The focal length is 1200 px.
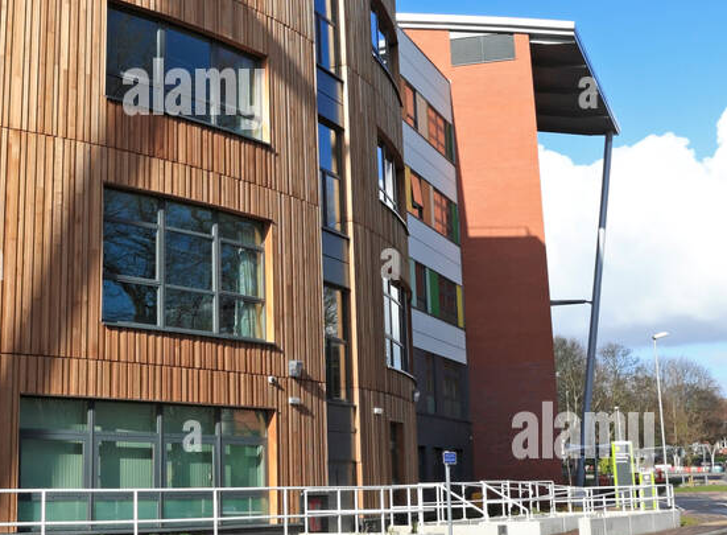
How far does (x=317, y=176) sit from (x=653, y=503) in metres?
24.0

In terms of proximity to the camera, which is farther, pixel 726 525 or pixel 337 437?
pixel 726 525

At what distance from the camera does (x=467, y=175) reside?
190 ft

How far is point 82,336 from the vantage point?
20163mm

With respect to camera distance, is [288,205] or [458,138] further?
[458,138]

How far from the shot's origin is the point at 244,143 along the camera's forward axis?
2440 cm

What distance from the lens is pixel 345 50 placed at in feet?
97.2

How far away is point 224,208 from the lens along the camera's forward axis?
23625mm

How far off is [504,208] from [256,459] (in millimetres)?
35794

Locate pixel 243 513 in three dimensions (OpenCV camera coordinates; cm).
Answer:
(-231, 464, 2320)

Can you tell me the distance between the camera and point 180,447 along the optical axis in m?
22.1

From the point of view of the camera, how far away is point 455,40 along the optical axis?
5869 centimetres

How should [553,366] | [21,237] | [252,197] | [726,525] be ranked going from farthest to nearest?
[553,366] → [726,525] → [252,197] → [21,237]

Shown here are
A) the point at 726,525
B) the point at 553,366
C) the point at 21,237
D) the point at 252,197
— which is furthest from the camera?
the point at 553,366

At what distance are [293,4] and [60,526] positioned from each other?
13.4m

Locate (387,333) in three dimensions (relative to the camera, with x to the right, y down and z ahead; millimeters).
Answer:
(604, 1786, 33762)

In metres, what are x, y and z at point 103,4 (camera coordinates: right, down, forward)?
(-4.74, -4.81, 21.30)

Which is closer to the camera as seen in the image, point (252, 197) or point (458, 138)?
point (252, 197)

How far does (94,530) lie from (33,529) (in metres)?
1.10

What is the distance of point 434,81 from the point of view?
52.2 m

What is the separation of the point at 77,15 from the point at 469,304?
38867mm

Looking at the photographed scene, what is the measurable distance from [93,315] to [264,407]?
4.77 metres

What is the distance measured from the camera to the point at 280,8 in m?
26.1
